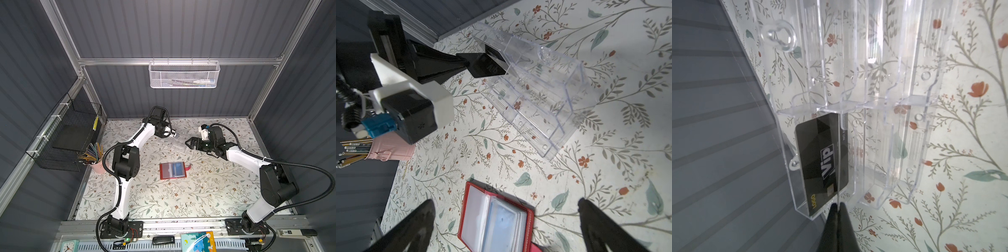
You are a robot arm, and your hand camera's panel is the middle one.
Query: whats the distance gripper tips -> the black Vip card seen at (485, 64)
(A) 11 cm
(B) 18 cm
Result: (B) 18 cm
